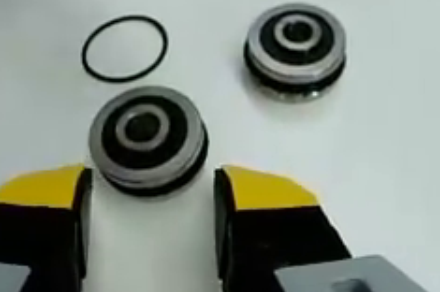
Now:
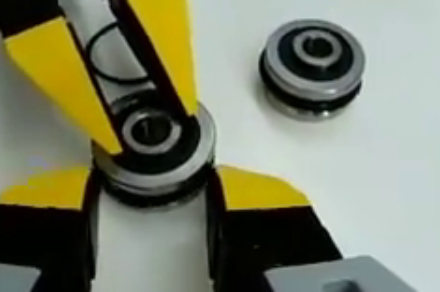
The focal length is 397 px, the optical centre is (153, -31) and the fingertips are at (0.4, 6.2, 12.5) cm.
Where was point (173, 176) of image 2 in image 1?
[165, 169]
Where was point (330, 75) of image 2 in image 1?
[312, 58]
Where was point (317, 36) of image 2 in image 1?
[297, 20]
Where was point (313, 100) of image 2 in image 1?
[298, 83]
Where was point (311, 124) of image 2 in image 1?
[298, 106]
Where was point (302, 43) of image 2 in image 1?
[283, 30]
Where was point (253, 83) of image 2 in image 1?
[239, 71]
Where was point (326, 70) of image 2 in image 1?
[308, 53]
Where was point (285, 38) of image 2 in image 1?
[266, 25]
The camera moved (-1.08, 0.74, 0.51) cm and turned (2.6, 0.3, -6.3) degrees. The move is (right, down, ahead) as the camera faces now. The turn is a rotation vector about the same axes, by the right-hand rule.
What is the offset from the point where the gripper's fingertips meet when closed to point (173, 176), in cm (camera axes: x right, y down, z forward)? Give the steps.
In image 1: (165, 169)
Lens distortion: too large to triangulate
Depth by eye: about 11.1 cm
Right of the camera: about 0.6 cm
Down from the camera: about 6.4 cm
Offset = (right, down, depth) - fingertips = (0.6, 6.4, 11.1) - (0.4, 6.2, 12.5) = (0.2, 0.2, -1.4) cm
Is that point where the fingertips would close? yes
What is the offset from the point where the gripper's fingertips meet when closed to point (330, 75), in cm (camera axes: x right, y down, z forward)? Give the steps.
In image 1: (312, 58)
Lens distortion: too large to triangulate
Depth by eye: about 13.4 cm
Right of the camera: about 6.6 cm
Down from the camera: about 4.0 cm
Offset = (right, down, depth) - fingertips = (6.6, 4.0, 13.4) - (0.4, 6.2, 12.5) = (6.2, -2.2, 0.9) cm
Is that point where the fingertips would close? no
